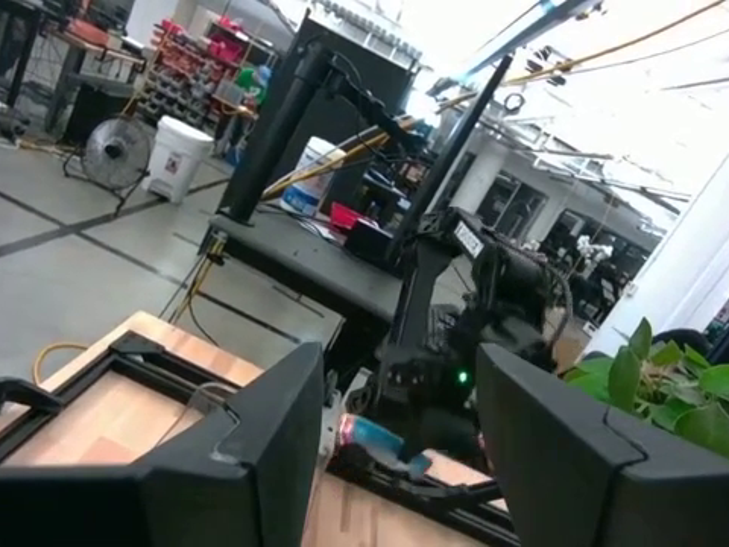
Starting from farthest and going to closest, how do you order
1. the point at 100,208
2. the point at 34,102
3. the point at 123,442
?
1. the point at 34,102
2. the point at 100,208
3. the point at 123,442

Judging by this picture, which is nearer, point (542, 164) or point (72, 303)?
point (72, 303)

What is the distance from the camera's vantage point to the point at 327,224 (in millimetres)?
1344

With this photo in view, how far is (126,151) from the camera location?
3442mm

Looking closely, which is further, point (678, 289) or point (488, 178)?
point (488, 178)

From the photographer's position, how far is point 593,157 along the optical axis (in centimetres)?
480.7

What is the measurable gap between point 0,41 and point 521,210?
4619 millimetres

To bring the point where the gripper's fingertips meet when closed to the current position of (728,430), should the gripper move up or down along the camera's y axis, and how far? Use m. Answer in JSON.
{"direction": "down", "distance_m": 0.057}

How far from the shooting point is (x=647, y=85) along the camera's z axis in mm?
4427

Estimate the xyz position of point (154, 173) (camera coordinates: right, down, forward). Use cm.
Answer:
(-159.1, -75.1, 368.4)

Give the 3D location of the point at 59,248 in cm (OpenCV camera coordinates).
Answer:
(-162.2, -13.3, 257.3)

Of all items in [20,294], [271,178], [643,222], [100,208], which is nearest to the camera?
[271,178]

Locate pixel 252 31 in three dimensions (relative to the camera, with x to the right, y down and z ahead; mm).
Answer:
(-1068, -2312, 4676)

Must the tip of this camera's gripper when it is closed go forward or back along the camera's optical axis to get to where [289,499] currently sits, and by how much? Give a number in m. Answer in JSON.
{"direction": "back", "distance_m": 0.037}

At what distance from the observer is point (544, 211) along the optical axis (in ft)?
16.442

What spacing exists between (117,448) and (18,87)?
13.458ft

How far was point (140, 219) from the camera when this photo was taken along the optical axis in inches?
133.80

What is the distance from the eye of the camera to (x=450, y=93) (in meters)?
4.909

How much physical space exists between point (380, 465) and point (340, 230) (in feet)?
2.360

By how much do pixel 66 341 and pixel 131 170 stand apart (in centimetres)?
188.0

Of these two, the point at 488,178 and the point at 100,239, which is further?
the point at 488,178

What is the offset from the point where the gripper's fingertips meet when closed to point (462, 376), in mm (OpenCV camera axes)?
(96, 89, 416)

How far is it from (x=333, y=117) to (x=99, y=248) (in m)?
1.990

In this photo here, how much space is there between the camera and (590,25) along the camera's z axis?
4.287 metres

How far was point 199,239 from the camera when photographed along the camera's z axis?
11.776 feet

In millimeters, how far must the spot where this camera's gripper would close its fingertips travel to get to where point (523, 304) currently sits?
457

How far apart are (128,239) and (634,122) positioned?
447.2 centimetres
